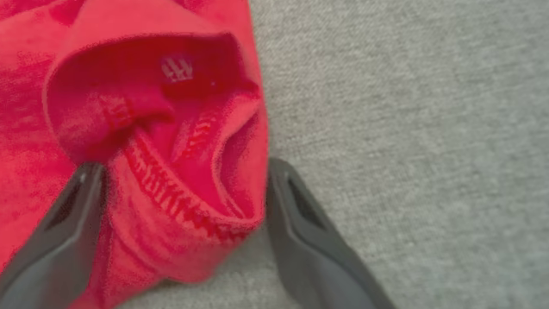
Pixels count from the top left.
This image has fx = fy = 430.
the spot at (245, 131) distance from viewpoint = 9.6 cm
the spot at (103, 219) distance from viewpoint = 9.0 cm
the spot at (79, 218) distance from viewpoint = 8.1 cm
